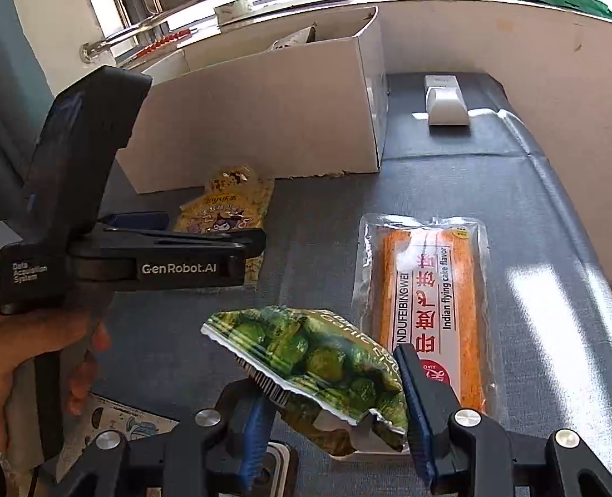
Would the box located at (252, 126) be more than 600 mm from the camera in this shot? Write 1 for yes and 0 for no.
0

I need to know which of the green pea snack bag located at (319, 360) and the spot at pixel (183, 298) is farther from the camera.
The spot at pixel (183, 298) is the more distant one.

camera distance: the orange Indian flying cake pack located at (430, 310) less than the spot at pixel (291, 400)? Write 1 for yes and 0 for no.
0

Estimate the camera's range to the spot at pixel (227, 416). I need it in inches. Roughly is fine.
About 3 in.

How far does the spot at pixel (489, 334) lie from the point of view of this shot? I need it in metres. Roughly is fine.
Approximately 0.16 m.

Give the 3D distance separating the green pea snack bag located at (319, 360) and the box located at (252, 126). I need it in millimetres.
About 233 mm apart.

